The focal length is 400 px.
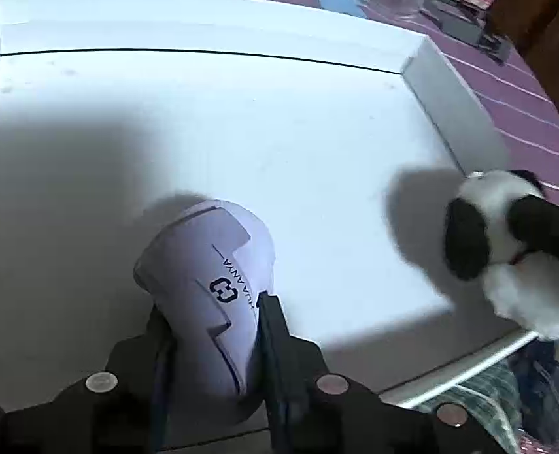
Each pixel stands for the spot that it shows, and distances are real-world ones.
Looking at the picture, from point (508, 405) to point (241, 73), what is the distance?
20.5cm

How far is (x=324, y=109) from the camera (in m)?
0.215

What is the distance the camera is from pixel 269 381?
88 mm

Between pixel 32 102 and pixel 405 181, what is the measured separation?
19.3cm

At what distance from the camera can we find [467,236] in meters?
0.161

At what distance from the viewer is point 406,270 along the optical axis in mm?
179

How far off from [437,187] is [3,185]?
0.218 metres

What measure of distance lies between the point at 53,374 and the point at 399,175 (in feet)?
0.614

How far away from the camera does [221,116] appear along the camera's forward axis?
7.31 inches

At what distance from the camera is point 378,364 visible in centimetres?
15.2

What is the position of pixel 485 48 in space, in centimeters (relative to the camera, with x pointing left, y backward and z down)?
(-23.0, -36.1, -18.5)

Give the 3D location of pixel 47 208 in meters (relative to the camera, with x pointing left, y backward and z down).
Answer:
(0.087, -0.133, -0.006)

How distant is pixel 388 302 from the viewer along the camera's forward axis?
167 millimetres

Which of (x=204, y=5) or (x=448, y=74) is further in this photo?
(x=448, y=74)

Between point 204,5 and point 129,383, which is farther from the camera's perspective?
point 204,5

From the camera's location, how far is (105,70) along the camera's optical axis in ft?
0.573

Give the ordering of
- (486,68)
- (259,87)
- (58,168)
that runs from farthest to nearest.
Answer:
(486,68)
(259,87)
(58,168)

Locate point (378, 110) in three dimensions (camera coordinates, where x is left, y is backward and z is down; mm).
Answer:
(-62, -233, -70)

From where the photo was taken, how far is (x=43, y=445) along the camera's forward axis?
54 mm

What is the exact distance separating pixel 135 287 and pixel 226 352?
0.172 ft

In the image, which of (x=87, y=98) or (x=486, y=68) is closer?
(x=87, y=98)

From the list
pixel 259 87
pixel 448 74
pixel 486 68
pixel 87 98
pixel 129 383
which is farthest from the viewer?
pixel 486 68

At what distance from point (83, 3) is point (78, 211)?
106mm
